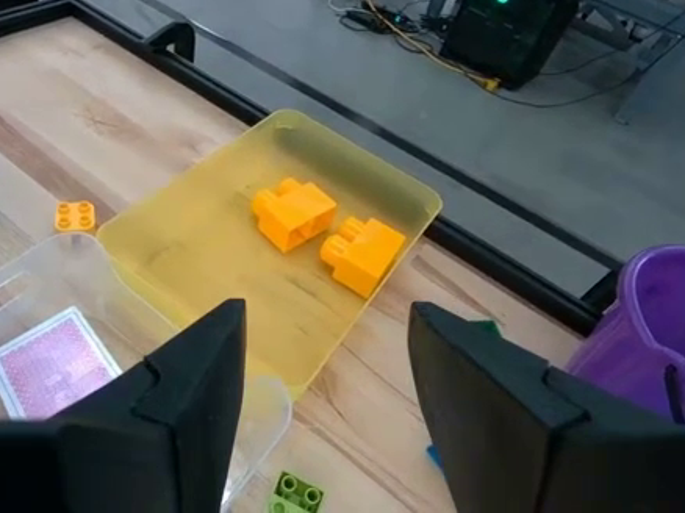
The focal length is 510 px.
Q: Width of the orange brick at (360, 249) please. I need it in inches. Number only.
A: 2.3
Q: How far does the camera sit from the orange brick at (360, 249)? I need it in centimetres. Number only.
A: 45.0
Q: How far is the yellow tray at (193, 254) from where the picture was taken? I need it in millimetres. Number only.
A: 453
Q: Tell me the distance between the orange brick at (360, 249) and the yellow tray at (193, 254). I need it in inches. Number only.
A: 5.8
